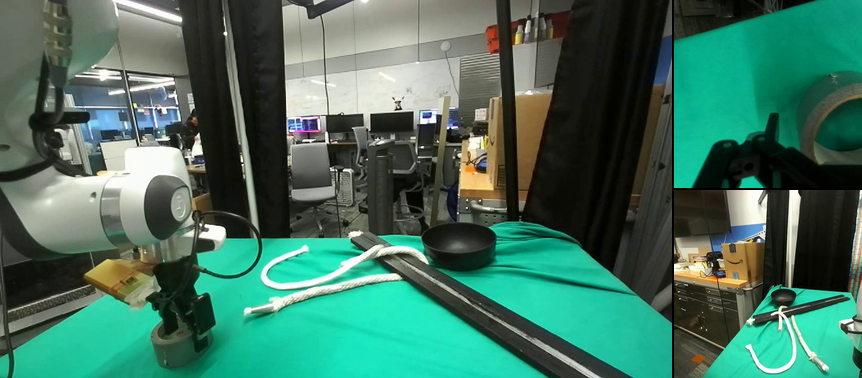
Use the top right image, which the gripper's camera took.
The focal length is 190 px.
viewer distance to the tape @ [812, 123] ... 0.135 metres
the point at [723, 125] depth from viewpoint ... 0.202 metres
the point at [679, 122] depth ... 0.204 metres
closest between the point at [835, 55] and the point at [726, 8] ... the point at [835, 55]
range the point at [723, 125] to the point at [828, 139] ... 0.109 metres
farther of the point at [771, 117] and the point at [775, 44] ... the point at [775, 44]
real distance the point at [835, 55] to the tape @ [812, 123] ... 0.077 metres
real distance the point at [775, 44] to the point at [726, 8] ... 1.038 metres
